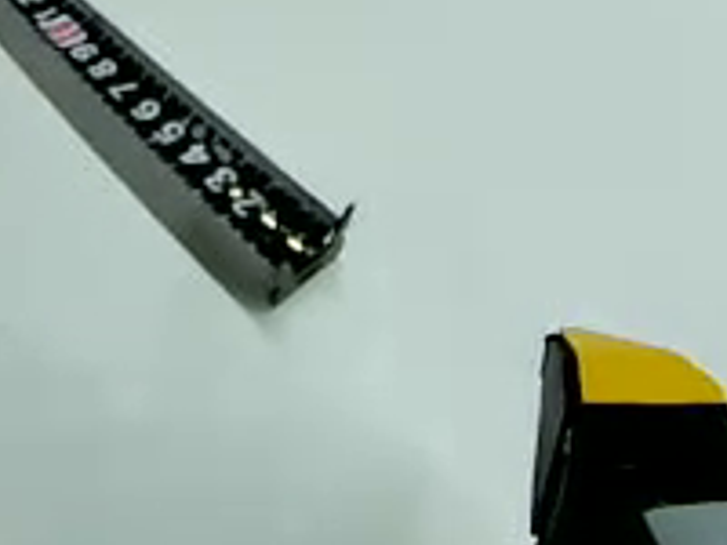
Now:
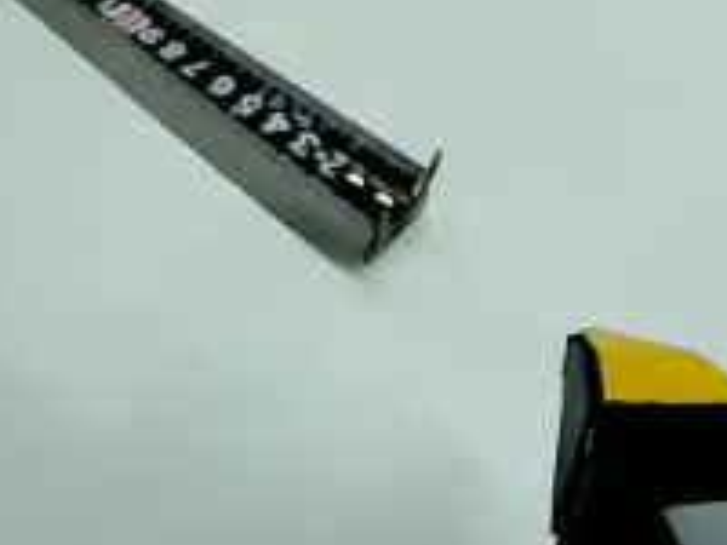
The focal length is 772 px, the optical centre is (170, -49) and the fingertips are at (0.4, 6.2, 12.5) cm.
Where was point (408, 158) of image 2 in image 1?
[322, 204]
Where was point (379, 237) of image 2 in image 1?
[282, 285]
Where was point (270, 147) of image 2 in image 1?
[185, 181]
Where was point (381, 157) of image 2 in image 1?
[296, 200]
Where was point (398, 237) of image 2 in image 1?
[303, 285]
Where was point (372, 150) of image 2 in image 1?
[287, 192]
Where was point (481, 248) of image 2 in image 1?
[389, 302]
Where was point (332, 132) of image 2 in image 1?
[250, 169]
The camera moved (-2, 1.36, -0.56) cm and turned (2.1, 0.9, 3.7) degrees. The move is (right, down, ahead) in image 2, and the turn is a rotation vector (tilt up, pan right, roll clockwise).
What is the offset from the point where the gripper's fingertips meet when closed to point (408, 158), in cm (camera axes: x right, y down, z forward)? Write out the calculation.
Match in image 1: (322, 204)
Lens distortion: significant, but it mostly cancels in the depth
Without the rotation = (322, 204) rotated by (-2.1, -0.9, -3.7) degrees = (328, 225)
Parallax in x = 328 − 408 = -80 px
Pixels from centre = 328 − 170 = 158 px
Depth = (focal length × move right − pixels from centre × move ahead) ÷ parallax = (772 × (-2) − 158 × (-0.56)) ÷ (-80) = (-1544 − (-88.48)) ÷ (-80) = -1455.52 ÷ (-80) = 18.2 cm
Right of the camera ≈ 5.9 cm
Down from the camera ≈ 5.1 cm
From the fingertips = (right, down, depth) − fingertips = (5.9, 5.1, 18.2) − (0.4, 6.2, 12.5) = (5.5, -1.1, 5.7) cm
Between the fingers? no
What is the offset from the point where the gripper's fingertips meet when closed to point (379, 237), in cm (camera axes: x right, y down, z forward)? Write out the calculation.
Match in image 1: (282, 285)
Lens distortion: significant, but it mostly cancels in the depth
Without the rotation = (282, 285) rotated by (-2.1, -0.9, -3.7) degrees = (294, 311)
Parallax in x = 294 − 379 = -85 px
Pixels from centre = 294 − 170 = 124 px
Depth = (focal length × move right − pixels from centre × move ahead) ÷ parallax = (772 × (-2) − 124 × (-0.56)) ÷ (-85) = (-1544 − (-69.44)) ÷ (-85) = -1474.56 ÷ (-85) = 17.3 cm
Right of the camera ≈ 5.1 cm
Down from the camera ≈ 6.9 cm
From the fingertips = (right, down, depth) − fingertips = (5.1, 6.9, 17.3) − (0.4, 6.2, 12.5) = (4.7, 0.7, 4.8) cm
Between the fingers? no
